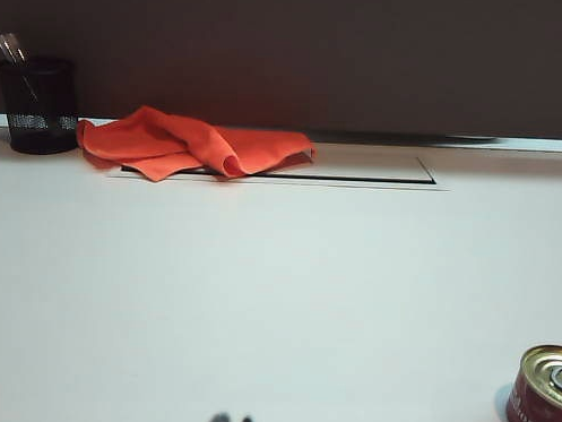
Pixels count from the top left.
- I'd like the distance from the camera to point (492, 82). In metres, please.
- 0.680m.
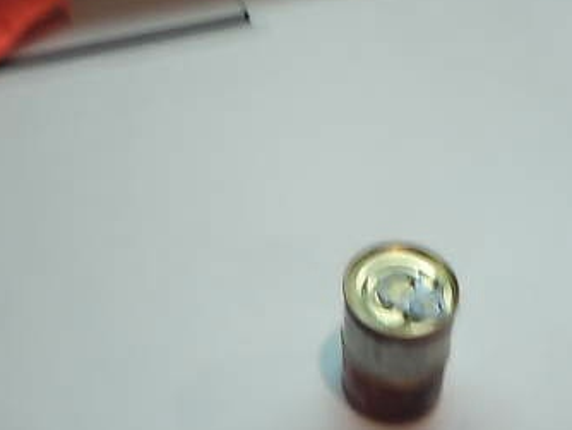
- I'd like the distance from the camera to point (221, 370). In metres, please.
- 0.414m.
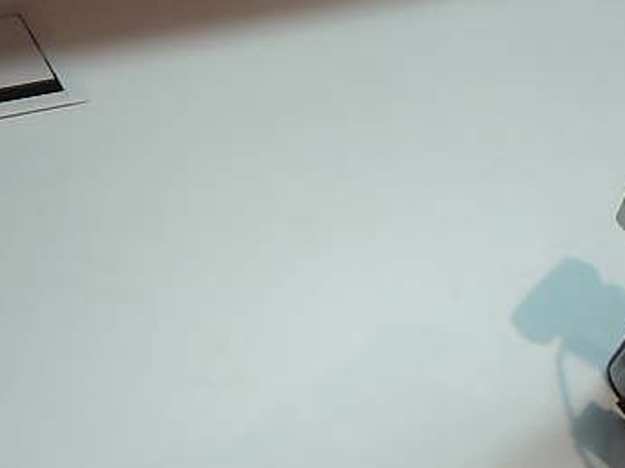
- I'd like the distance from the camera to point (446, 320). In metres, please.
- 0.478m.
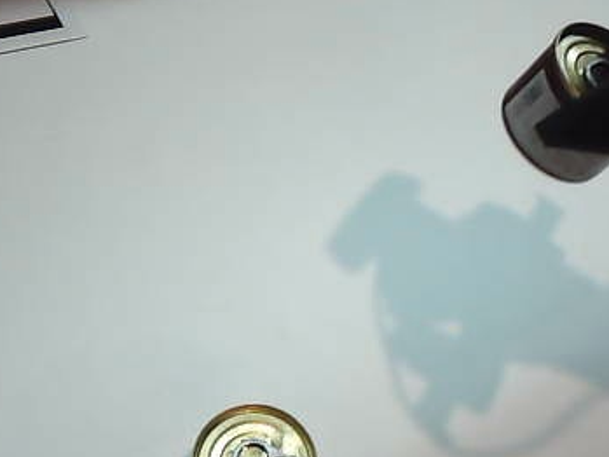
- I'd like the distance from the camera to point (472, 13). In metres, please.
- 0.648m.
